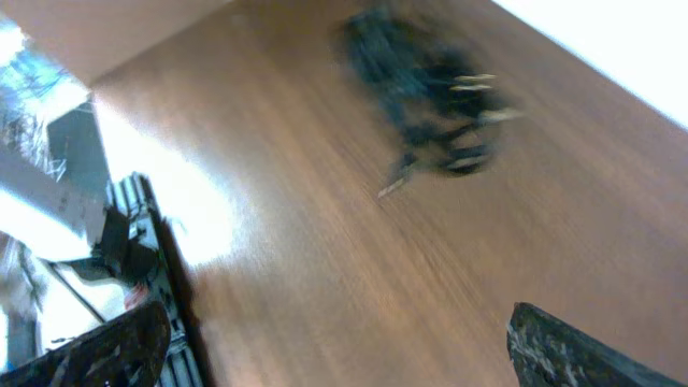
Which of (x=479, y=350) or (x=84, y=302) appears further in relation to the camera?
(x=84, y=302)

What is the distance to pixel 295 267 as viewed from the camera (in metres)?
0.504

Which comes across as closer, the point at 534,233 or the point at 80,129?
the point at 534,233

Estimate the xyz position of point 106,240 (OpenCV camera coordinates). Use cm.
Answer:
(-27.1, 5.5, 40.2)

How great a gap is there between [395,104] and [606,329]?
42.9cm

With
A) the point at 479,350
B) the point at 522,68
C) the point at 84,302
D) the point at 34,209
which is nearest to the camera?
the point at 34,209

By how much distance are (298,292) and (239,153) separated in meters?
0.280

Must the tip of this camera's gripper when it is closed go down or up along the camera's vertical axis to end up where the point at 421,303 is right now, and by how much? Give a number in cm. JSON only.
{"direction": "down", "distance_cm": 10.8}

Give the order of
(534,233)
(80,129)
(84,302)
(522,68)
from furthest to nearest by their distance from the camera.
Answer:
(80,129), (522,68), (84,302), (534,233)

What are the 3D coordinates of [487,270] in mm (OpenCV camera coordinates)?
(190, 101, 451)

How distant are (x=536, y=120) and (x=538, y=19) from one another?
0.211 metres

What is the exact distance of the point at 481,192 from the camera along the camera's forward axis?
50.1cm

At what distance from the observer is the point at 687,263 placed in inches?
16.18

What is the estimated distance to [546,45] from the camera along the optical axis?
0.601m

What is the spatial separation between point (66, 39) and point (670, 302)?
1.117m

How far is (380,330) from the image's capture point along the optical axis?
0.442m

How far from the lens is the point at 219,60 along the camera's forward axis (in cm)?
75.7

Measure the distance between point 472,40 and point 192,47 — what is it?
0.606 metres

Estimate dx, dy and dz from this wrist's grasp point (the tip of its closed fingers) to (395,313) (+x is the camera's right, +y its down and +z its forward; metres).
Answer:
(0.070, 0.121, 0.353)

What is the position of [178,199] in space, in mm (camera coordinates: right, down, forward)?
(-281, 12, 603)

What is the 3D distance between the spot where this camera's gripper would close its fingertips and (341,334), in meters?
0.384

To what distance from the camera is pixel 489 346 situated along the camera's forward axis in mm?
410

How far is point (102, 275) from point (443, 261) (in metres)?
0.431

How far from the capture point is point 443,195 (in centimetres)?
51.0

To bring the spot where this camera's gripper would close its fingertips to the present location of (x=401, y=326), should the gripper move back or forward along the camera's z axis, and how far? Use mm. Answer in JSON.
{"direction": "forward", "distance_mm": 345}

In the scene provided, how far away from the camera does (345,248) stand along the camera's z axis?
1.645 ft
